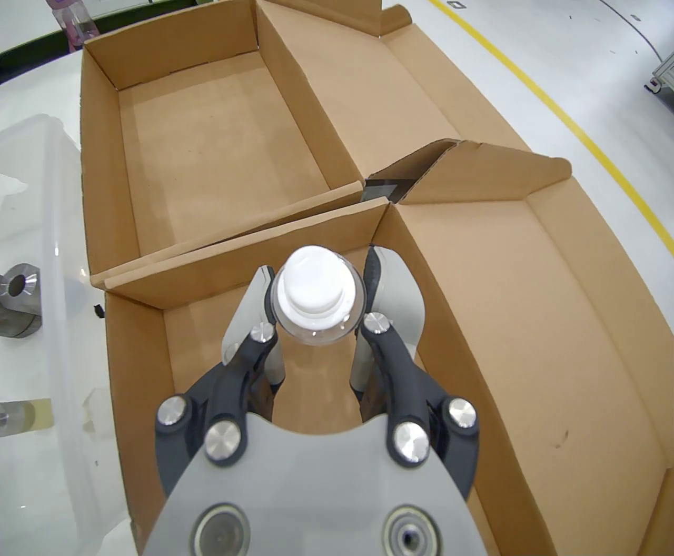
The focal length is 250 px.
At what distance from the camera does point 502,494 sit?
0.155 m

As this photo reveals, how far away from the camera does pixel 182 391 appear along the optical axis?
20.3cm

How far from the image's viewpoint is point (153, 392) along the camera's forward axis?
0.177 m

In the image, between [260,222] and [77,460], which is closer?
[77,460]

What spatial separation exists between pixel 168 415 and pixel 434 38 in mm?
2047

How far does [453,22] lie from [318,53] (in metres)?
1.987

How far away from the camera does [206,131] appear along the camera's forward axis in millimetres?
298

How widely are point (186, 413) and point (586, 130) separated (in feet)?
6.472

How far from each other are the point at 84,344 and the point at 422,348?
0.775ft

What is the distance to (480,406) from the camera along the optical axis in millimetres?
157

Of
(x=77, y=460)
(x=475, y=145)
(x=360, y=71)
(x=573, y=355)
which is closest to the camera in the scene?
(x=77, y=460)

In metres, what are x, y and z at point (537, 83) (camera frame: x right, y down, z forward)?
(1.197, -1.051, 1.312)

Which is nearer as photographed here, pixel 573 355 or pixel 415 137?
pixel 573 355

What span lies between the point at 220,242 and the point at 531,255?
279mm

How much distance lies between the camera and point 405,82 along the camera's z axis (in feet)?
1.114

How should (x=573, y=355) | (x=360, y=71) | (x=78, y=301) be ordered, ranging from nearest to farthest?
(x=78, y=301) → (x=573, y=355) → (x=360, y=71)

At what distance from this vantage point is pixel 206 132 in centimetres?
29.7

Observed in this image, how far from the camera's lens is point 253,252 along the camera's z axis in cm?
19.0

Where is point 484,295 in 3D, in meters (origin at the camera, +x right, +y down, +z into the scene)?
(0.115, 0.020, 0.182)

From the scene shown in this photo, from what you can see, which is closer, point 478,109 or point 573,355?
point 573,355

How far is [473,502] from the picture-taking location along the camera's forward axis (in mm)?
181

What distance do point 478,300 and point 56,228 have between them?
0.947 feet

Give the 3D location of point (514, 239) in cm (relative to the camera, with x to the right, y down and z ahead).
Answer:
(17.7, -2.7, 23.3)
